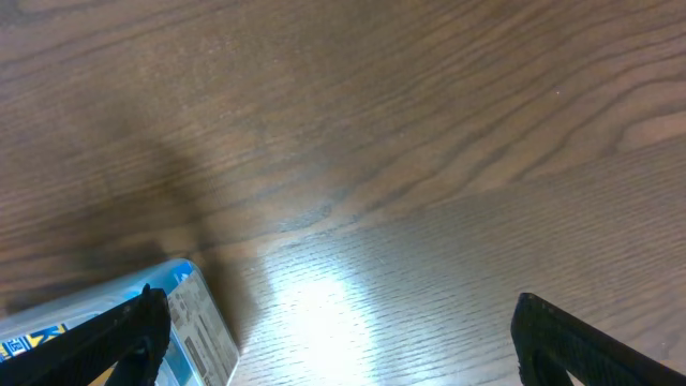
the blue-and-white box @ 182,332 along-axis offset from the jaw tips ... 10.5 centimeters
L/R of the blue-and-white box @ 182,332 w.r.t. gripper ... left
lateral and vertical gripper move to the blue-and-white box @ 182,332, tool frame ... left 11.0 centimeters, down 11.8 centimeters
